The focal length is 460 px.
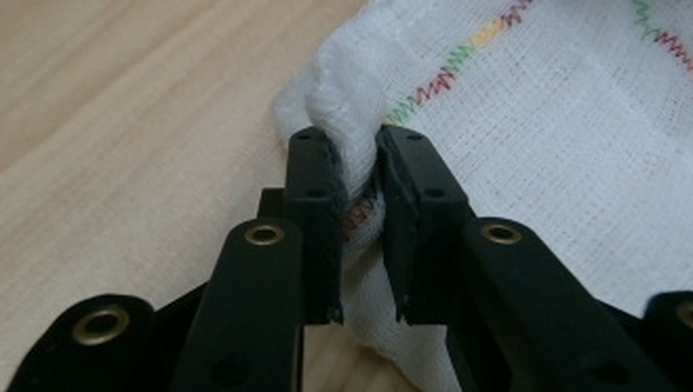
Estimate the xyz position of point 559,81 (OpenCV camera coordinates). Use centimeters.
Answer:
(5.8, -3.1, 12.6)

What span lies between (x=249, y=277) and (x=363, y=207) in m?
0.04

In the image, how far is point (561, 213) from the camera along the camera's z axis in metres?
0.11

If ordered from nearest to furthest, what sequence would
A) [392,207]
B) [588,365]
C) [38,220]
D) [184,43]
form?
[588,365]
[392,207]
[38,220]
[184,43]

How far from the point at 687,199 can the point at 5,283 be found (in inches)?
6.56

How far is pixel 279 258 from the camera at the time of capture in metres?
0.07

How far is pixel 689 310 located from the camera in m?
0.06

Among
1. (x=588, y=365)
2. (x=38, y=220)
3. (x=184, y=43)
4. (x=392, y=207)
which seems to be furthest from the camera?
(x=184, y=43)

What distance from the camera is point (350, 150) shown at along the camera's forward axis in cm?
9.7

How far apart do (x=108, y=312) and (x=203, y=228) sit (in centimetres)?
5.4

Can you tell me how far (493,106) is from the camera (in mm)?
119

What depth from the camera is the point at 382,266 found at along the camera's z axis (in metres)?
0.10

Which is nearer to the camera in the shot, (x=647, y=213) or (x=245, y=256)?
(x=245, y=256)

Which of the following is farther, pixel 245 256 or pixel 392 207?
pixel 392 207

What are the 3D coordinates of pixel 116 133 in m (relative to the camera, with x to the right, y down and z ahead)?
(-0.063, -0.017, 0.122)

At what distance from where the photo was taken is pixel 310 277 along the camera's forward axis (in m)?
0.08

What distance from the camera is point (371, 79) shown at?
0.11m

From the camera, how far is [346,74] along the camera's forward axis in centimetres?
10.4

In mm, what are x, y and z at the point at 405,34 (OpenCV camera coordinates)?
(15, -42, 117)

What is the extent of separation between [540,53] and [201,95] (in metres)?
0.10

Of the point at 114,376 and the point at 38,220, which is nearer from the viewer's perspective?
the point at 114,376

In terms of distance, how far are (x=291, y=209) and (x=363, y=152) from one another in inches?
1.09

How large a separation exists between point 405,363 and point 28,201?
101mm
